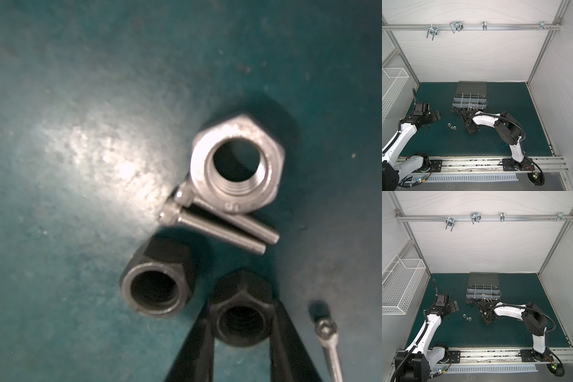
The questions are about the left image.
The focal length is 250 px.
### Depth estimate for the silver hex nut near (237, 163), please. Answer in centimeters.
7.6 cm.

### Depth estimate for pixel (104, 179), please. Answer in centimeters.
8.6 cm.

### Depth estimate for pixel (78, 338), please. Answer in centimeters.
11.4 cm.

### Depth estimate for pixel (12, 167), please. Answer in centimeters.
9.0 cm.

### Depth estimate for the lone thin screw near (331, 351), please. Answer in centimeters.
9.3 cm.

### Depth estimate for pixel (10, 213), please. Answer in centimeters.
9.6 cm.

